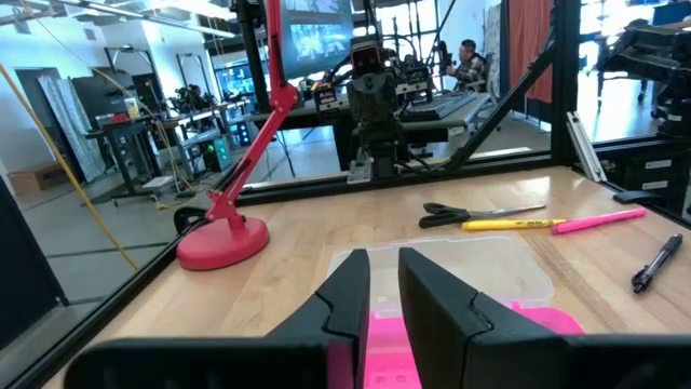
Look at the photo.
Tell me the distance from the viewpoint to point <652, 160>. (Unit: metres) 0.69 m
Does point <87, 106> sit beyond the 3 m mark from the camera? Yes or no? Yes
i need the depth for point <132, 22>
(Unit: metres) 4.54 m
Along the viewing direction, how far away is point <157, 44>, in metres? 4.56 m
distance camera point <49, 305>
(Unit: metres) 2.11 m
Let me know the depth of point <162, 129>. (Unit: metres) 3.91 m
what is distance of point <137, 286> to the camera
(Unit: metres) 0.51 m
